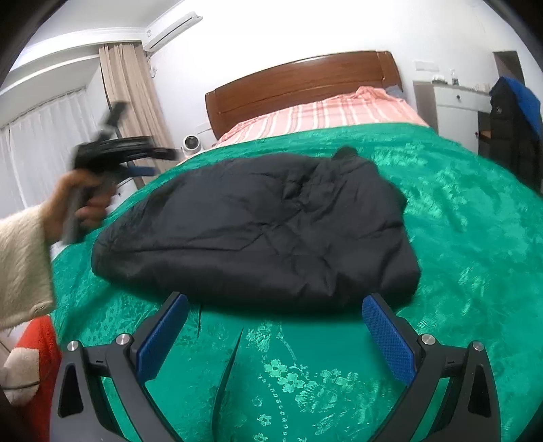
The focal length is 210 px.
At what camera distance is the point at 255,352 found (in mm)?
143

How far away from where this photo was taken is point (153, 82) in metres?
1.824

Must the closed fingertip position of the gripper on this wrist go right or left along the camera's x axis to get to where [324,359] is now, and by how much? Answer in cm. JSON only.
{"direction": "right", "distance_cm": 3.4}

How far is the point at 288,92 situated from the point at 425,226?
182.7 cm

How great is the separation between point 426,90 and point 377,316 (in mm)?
1881

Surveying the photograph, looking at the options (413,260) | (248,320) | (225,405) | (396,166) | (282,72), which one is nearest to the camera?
(225,405)

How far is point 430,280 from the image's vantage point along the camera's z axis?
0.141 metres

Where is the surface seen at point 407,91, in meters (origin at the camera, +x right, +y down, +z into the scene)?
(1.195, -1.289, 1.260)

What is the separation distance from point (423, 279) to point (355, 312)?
69mm

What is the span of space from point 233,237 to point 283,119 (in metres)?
1.485

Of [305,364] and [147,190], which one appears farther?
[147,190]

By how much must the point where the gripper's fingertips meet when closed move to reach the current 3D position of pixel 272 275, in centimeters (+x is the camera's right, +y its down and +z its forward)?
(-0.3, -0.5, 2.8)

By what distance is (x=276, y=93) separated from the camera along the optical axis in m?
1.572

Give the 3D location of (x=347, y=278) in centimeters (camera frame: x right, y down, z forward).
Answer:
(5.1, 3.2, 14.0)

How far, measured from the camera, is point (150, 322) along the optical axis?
3.04 inches

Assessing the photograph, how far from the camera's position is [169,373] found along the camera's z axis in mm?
134

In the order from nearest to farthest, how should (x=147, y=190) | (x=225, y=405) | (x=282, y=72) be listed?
(x=225, y=405) < (x=147, y=190) < (x=282, y=72)

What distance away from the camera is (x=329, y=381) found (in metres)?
0.109

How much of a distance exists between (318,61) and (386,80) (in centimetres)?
60.6

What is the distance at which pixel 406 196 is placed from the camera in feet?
0.835

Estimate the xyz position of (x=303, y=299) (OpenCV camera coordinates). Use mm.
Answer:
(21, 48, 146)

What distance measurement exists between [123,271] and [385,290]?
291mm

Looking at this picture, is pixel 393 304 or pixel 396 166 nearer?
pixel 393 304

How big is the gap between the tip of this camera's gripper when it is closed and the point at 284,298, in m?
0.025

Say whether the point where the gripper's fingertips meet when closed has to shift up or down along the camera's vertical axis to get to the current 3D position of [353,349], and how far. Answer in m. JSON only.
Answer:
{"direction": "down", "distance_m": 0.045}

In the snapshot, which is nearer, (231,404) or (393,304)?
(231,404)

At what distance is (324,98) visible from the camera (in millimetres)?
1463
